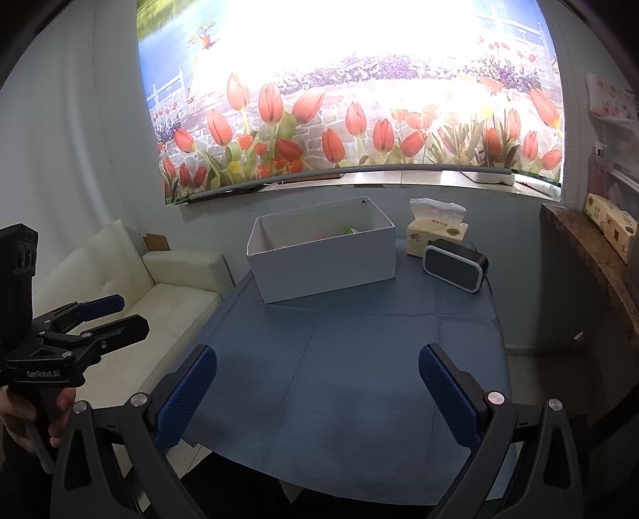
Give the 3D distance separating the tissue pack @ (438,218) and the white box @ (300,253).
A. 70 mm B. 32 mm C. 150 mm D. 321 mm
D
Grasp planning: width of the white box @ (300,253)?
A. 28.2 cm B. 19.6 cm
A
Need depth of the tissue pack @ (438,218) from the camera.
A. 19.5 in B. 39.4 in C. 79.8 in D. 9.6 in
A
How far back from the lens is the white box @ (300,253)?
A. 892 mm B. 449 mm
B
